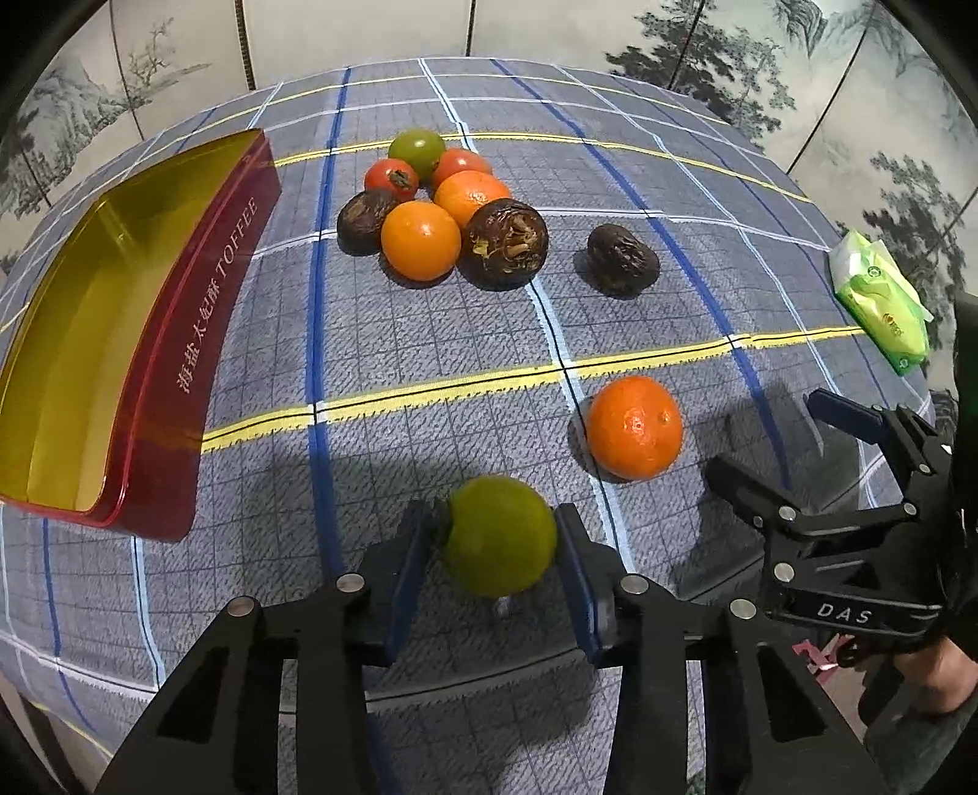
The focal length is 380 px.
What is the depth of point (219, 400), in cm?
13.3
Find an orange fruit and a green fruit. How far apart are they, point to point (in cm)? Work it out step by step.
Orange fruit: pixel (633, 423), depth ≈ 11.8 cm
Green fruit: pixel (500, 545), depth ≈ 9.4 cm
Gap across the image ≈ 5.4 cm
Depth gap = 11.8 − 9.4 = 2.4 cm
Total distance = √(gap across the image² + depth gap²) = √(5.4² + 2.4²) = 5.9 cm
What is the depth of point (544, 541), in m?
0.098
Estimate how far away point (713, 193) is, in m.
0.256
